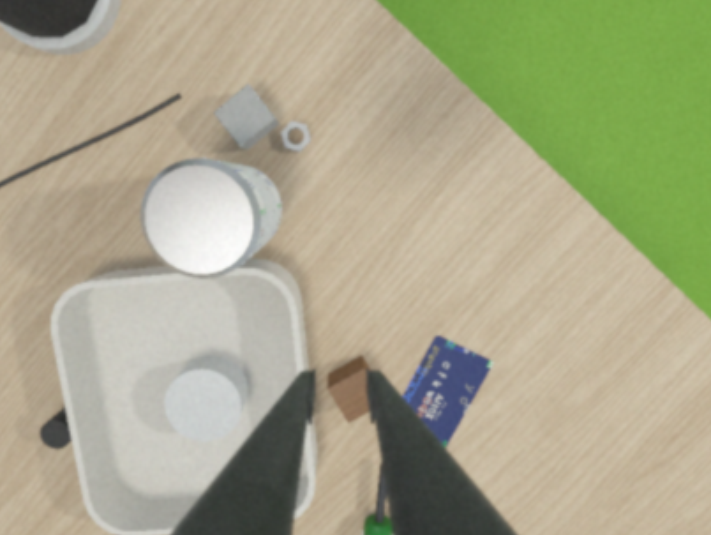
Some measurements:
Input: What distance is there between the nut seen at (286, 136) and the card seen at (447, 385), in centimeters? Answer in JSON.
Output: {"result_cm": 23.4}
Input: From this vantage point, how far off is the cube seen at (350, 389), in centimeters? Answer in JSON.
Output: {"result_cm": 39.6}
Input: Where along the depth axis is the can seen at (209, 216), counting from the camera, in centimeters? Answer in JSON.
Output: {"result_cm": 28.3}
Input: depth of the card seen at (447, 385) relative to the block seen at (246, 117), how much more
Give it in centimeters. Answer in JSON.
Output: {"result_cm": 7.1}
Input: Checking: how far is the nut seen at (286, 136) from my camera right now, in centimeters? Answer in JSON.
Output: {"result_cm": 38.6}
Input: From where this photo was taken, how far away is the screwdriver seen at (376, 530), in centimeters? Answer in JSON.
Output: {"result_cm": 42.4}
